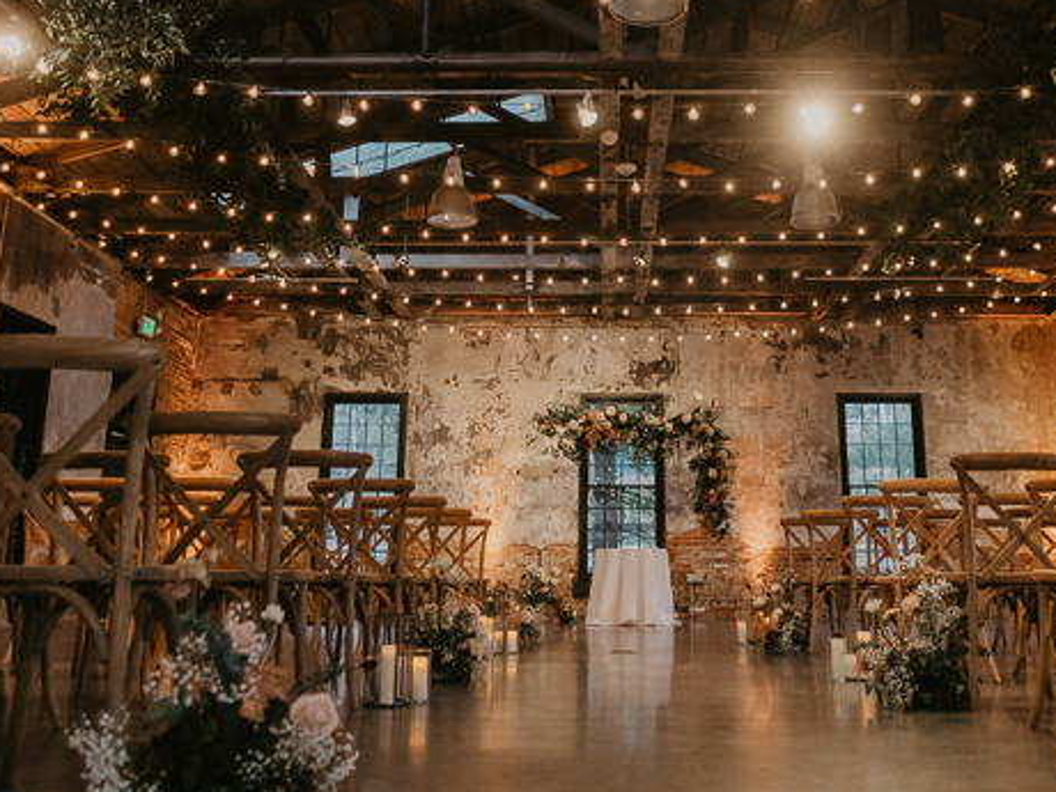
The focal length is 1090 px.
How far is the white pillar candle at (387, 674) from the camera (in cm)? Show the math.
Edges: (386, 643), (386, 705)
Real span: about 22.7 cm
Span in the image = 705 - 643 = 62 px
Depth = focal length * real span / span in the image = 1090 * 22.7 / 62 = 399.1 cm
